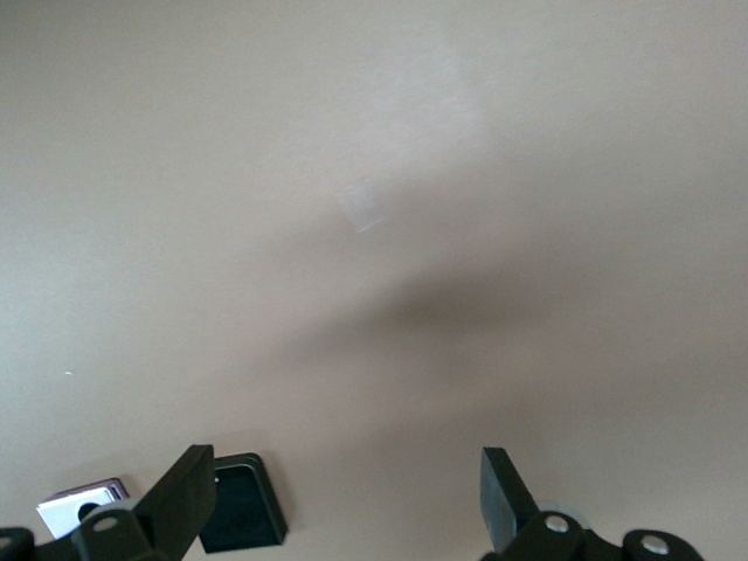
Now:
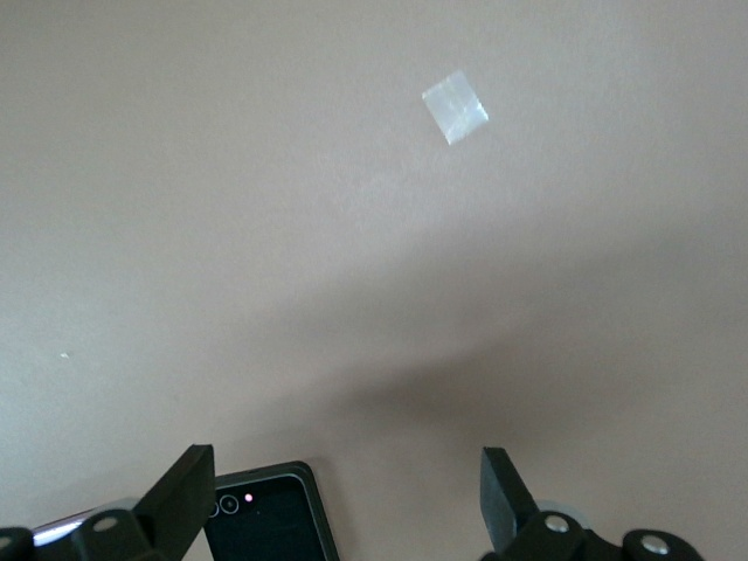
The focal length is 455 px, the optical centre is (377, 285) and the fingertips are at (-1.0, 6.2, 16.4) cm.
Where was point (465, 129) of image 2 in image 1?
[373, 224]
